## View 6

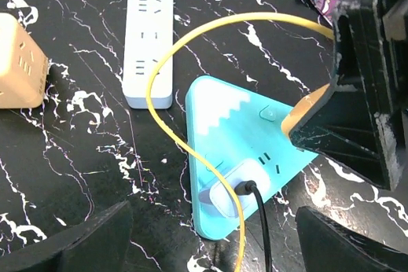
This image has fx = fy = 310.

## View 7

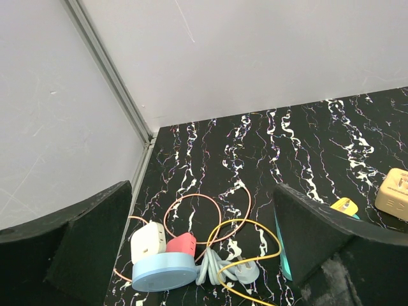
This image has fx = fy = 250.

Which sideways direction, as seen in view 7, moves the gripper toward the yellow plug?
right
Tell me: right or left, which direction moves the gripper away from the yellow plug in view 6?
right
